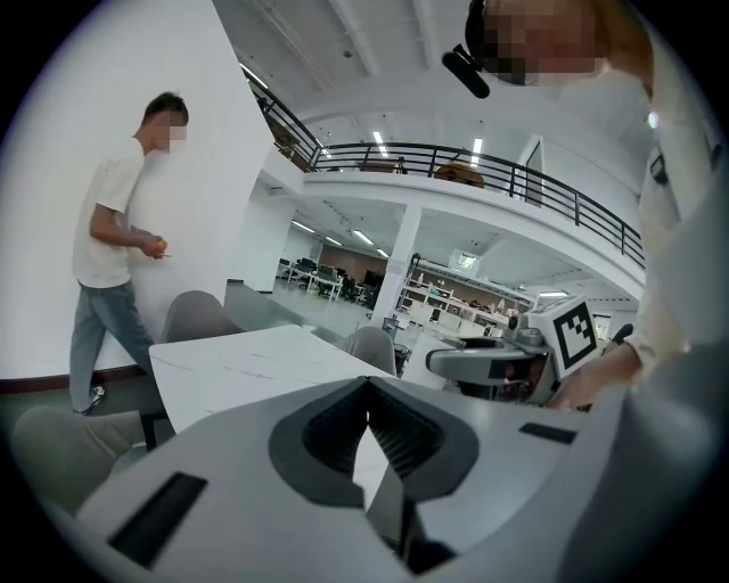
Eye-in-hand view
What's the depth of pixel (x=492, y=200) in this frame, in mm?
1832 mm.
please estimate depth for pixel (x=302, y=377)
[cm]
52.1 cm.
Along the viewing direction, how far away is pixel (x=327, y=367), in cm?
63.0 cm.
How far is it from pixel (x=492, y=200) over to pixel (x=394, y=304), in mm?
2022 mm.
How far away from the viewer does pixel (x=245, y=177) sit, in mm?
1029 mm.
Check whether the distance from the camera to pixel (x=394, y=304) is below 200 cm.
Nope.
